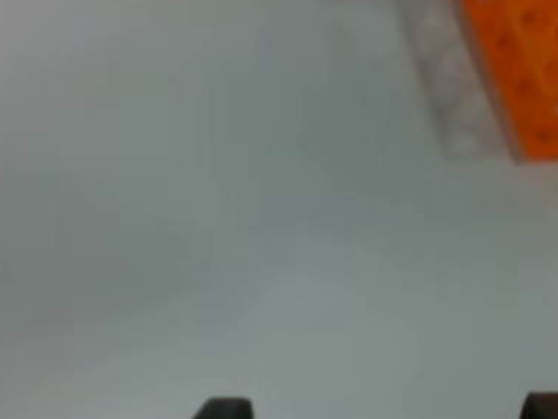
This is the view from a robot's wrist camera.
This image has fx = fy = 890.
If you stretched a string from the point at (530, 320) straight to the point at (498, 232), how long would it be?
44 mm.

depth from camera for the point at (530, 320)
348 mm.

I need to know which is nearer the camera, the point at (289, 192) or the point at (336, 405).
The point at (336, 405).

Check whether the distance from the camera to the point at (81, 98) exceeds 820 mm.
Nope.

From the viewpoint of this shot, is the point at (202, 112) under 200 mm away?
Nope.

The point at (514, 84) is how far from the camera?
408 mm.

Determine the distance from the point at (289, 192) to the point at (336, 405).
102 mm.

